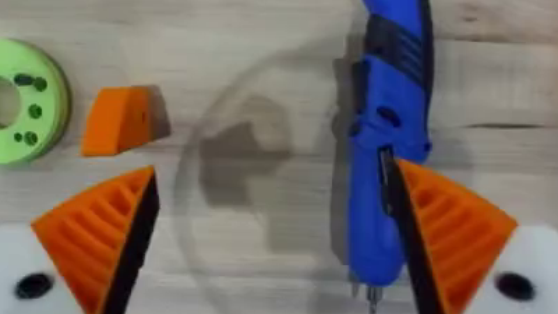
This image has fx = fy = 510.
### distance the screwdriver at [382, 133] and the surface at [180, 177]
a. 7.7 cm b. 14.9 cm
b

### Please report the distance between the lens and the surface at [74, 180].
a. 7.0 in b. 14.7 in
b

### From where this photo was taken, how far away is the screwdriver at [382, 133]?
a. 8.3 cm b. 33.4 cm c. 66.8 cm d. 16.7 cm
b

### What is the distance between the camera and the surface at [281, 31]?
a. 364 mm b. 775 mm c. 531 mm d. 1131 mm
a

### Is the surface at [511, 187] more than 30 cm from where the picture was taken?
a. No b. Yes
b

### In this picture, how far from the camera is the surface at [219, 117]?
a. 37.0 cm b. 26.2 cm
a

